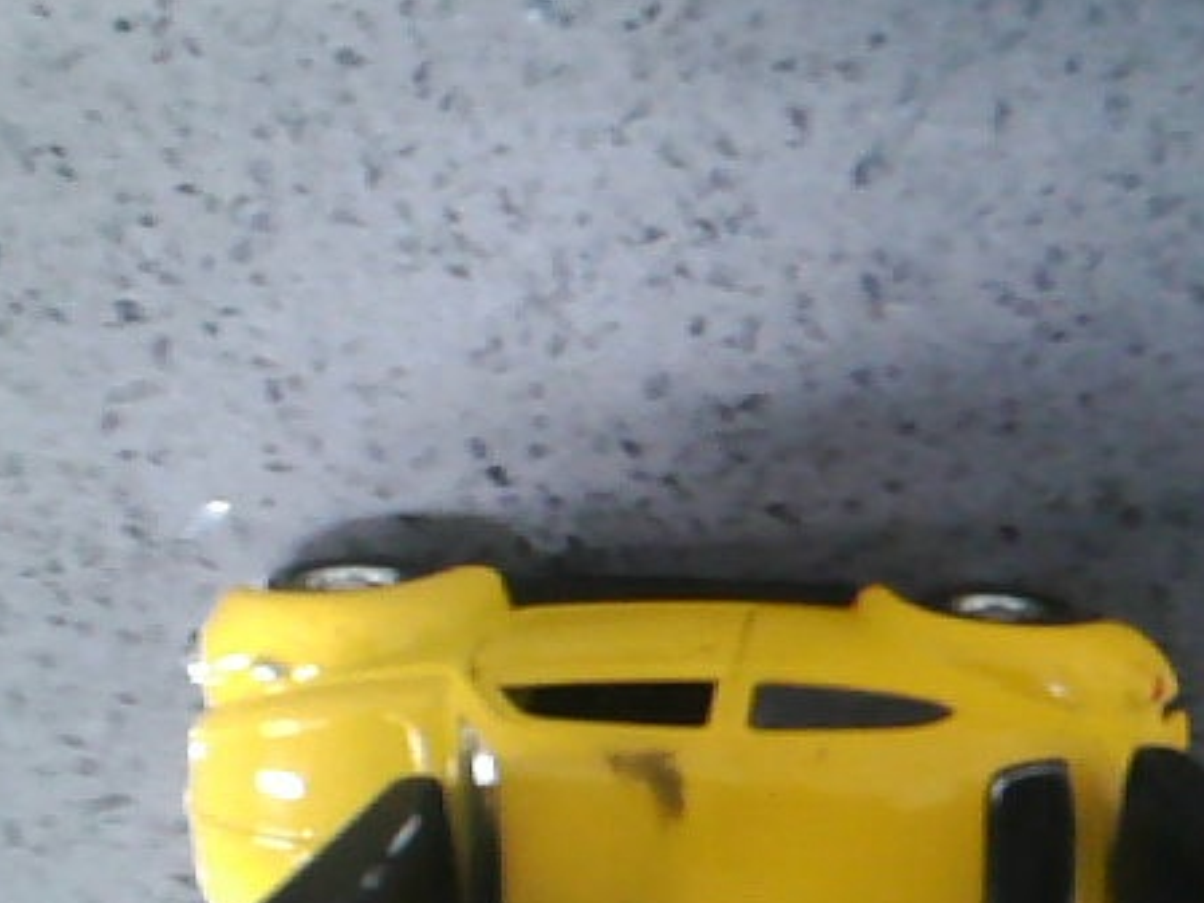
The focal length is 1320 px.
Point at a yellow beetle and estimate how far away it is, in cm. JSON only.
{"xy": [781, 845], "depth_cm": 10.8}
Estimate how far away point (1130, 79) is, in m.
0.139
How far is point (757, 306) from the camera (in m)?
0.144
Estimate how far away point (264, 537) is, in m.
0.151
